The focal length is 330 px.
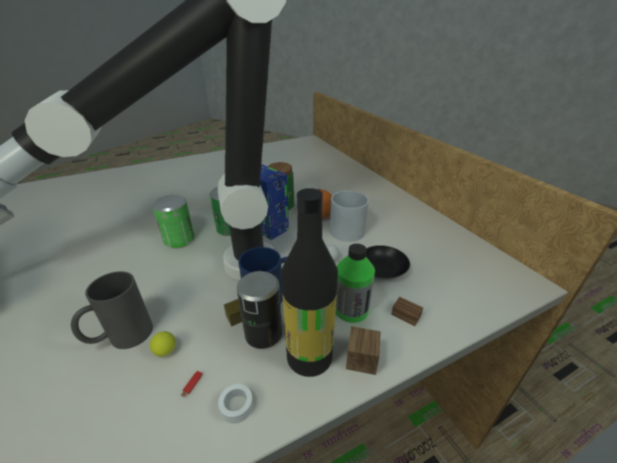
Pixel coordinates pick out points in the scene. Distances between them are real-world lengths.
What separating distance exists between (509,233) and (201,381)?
2.317 feet

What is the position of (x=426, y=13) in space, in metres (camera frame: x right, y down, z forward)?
(0.864, -1.590, 2.392)

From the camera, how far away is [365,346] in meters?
0.503

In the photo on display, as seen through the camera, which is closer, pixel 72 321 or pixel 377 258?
pixel 72 321

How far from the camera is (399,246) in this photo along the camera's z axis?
31.18 inches

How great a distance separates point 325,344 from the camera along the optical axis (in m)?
0.479

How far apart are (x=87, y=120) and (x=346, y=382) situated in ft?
1.901

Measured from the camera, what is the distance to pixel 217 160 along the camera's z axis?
124.3 cm

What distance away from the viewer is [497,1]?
7.055ft

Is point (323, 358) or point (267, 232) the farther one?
point (267, 232)

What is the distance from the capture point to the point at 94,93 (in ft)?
1.636

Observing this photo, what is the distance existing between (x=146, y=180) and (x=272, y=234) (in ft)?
1.846

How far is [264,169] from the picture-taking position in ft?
2.568

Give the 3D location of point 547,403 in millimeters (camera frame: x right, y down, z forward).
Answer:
(851, 610, 1165)

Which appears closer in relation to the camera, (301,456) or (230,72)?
(230,72)

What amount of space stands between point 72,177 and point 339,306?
105.6 cm

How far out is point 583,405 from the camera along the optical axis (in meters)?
1.158
